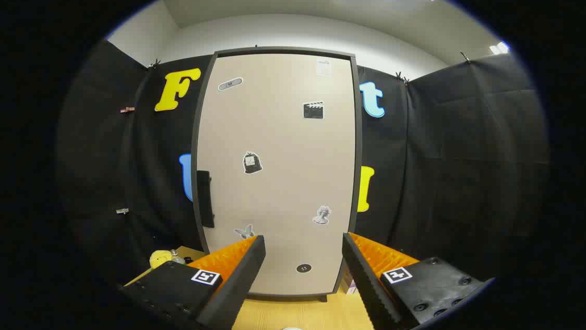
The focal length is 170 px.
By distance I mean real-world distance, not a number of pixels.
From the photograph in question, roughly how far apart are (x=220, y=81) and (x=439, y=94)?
962 millimetres

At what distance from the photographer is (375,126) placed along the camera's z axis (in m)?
0.829

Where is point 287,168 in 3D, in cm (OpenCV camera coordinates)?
(-1.1, 0.9, 34.1)

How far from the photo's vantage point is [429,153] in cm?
67.3

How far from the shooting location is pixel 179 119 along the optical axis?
71.7cm

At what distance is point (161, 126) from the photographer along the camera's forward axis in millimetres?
703

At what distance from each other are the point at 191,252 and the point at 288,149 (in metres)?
0.805

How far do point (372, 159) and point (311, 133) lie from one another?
2.080 ft

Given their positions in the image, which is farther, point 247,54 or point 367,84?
point 367,84

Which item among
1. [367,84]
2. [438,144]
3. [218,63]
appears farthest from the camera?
[367,84]

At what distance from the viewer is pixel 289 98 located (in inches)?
13.02

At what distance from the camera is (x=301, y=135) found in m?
0.338

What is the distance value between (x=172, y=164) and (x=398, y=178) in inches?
48.59

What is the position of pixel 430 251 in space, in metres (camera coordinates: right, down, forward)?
(0.690, 0.518, 0.540)

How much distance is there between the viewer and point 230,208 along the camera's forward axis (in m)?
0.340

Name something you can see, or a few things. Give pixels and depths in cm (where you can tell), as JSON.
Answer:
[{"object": "wooden floor", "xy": [300, 314]}, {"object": "dark handle", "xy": [205, 198], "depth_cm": 33.1}]

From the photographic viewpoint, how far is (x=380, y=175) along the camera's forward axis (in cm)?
84.6

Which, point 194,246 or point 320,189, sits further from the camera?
point 194,246
